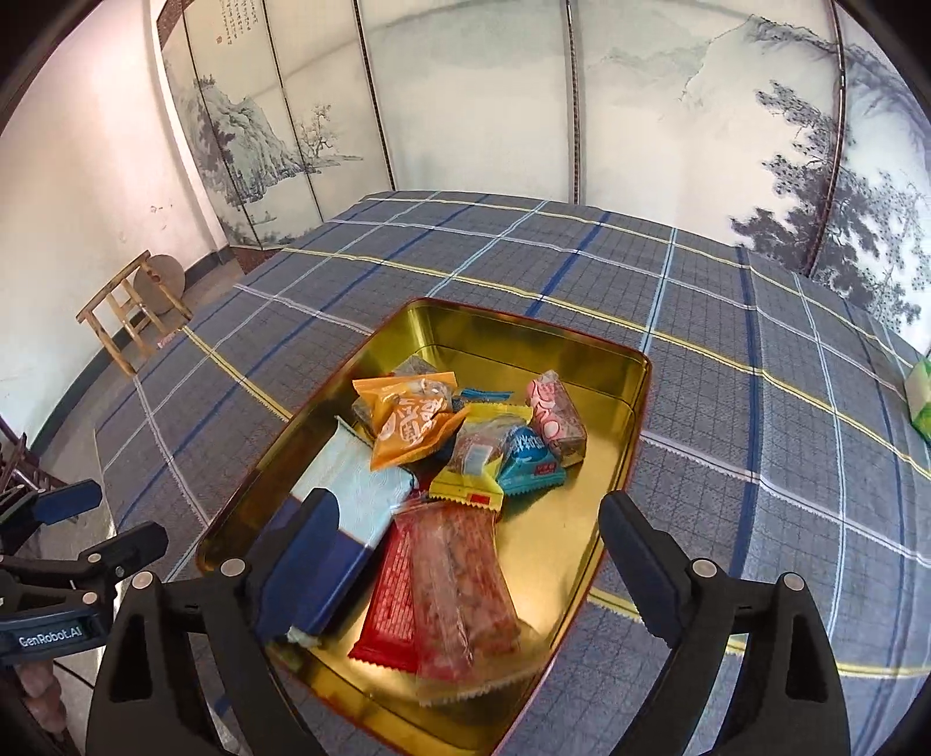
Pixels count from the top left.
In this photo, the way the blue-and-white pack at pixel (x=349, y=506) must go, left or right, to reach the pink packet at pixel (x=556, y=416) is right.
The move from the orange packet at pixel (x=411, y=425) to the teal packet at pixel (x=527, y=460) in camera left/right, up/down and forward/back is 6 centimeters right, 2 centimeters down and 0 centimeters forward.
